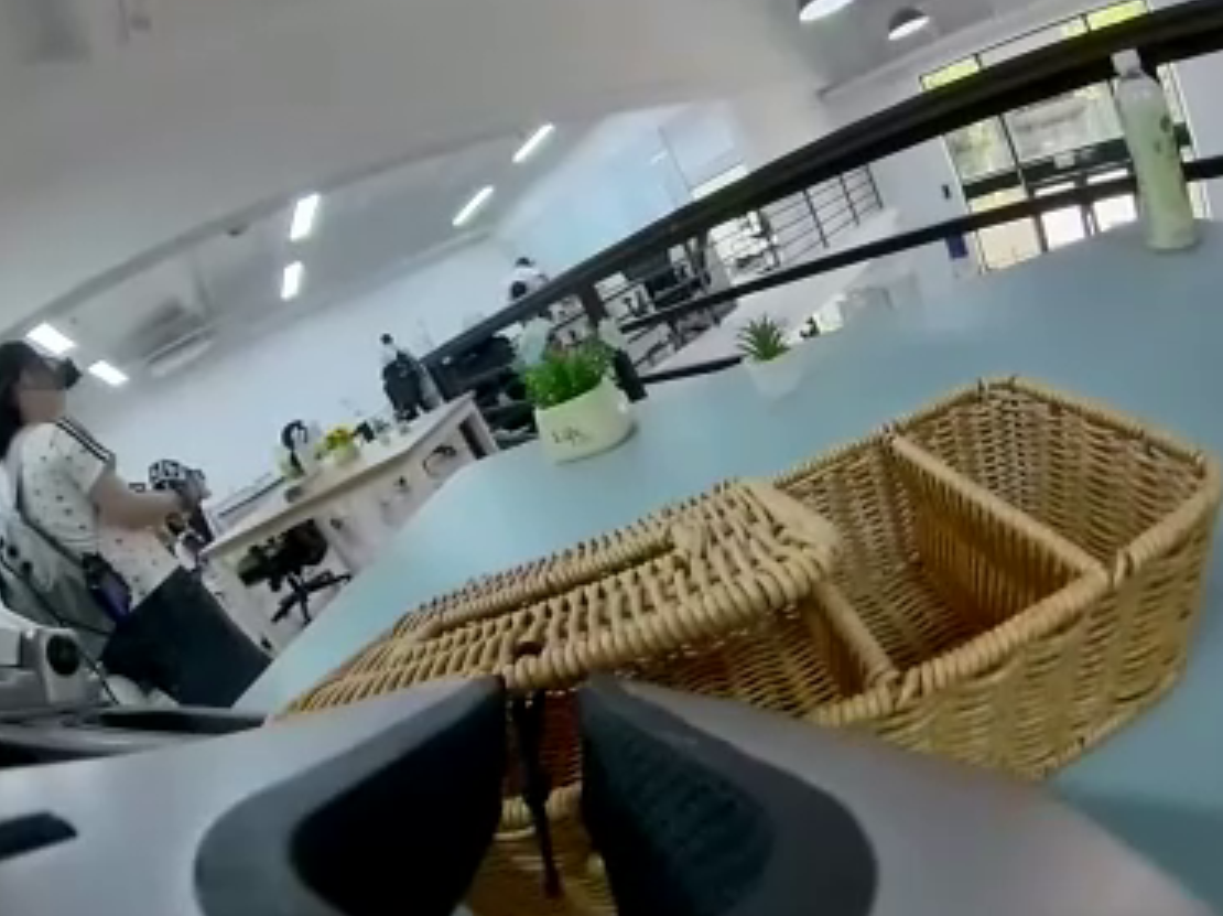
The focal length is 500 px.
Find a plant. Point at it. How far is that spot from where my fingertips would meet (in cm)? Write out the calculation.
Where the fingertips would meet: at (522, 663), depth ≈ 10.7 cm
Plant: at (570, 372), depth ≈ 62.1 cm
Forward = object depth - fingertip depth = 62.1 - 10.7 = 51.4 cm
Right of the fingertips ≈ 2.8 cm
Down from the fingertips ≈ -12.4 cm
Distance = √(forward² + right² + down²) = √(51.4² + 2.8² + (-12.4)²) = 52.9 cm
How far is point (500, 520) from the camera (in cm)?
58.3
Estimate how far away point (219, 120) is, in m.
2.078
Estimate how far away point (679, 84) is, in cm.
394.0
